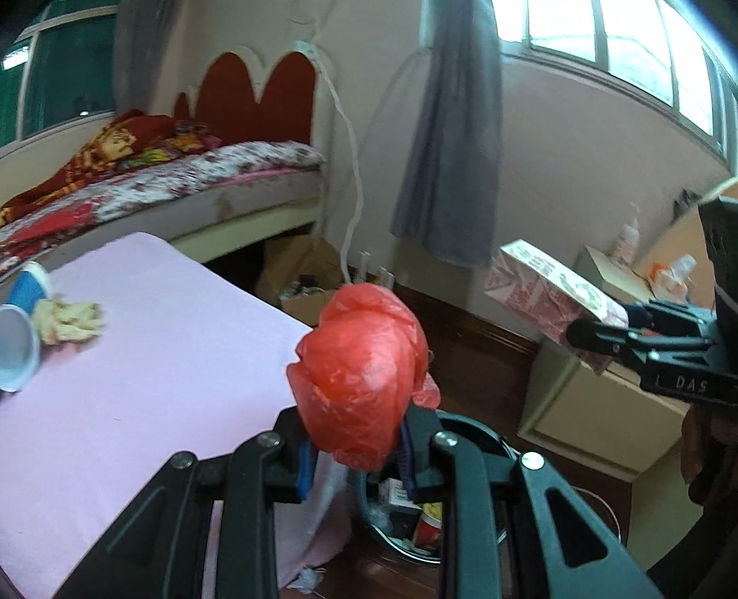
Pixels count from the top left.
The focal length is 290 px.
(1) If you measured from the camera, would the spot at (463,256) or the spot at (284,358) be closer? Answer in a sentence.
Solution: In this photo, of the spot at (463,256) and the spot at (284,358), the one closer to the camera is the spot at (284,358).
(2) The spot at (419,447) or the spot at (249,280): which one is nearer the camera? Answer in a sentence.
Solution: Of the spot at (249,280) and the spot at (419,447), the one nearer the lens is the spot at (419,447).
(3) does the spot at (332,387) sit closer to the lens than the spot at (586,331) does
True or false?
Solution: True.
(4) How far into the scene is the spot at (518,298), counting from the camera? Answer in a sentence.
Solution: The estimated depth of the spot at (518,298) from the camera is 17.8 cm.
